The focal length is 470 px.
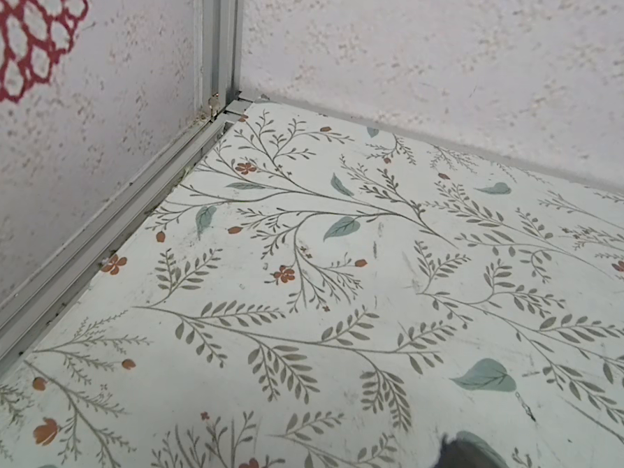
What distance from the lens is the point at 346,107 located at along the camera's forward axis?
49.6 cm

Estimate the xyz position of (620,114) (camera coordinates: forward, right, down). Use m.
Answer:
(0.426, 0.240, -0.092)

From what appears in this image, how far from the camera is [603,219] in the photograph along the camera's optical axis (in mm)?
391

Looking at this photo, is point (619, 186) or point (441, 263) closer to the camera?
point (441, 263)

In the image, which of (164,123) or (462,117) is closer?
(164,123)

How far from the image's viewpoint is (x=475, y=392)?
27.1cm

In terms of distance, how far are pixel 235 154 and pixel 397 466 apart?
0.256 meters

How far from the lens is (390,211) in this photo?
0.368 m

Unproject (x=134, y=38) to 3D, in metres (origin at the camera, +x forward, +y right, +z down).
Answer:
(0.354, -0.144, -0.148)

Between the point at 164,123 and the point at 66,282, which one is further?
the point at 164,123

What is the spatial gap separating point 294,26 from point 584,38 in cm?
23.7

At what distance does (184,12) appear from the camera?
1.345 ft

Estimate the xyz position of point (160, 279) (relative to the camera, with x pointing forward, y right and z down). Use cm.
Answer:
(29.3, -9.9, 2.7)

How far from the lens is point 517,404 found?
270mm

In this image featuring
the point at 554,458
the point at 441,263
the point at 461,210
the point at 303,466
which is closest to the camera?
the point at 303,466

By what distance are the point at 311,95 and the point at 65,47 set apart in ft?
0.875

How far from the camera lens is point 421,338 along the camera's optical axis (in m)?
0.290

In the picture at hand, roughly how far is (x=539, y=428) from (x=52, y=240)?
12.58 inches

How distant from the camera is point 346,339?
0.281 m

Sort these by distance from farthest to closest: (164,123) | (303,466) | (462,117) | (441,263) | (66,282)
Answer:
(462,117) → (164,123) → (441,263) → (66,282) → (303,466)

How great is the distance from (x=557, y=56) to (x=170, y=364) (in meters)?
0.371

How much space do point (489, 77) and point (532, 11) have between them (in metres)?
0.056

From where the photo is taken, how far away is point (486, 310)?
0.312 m
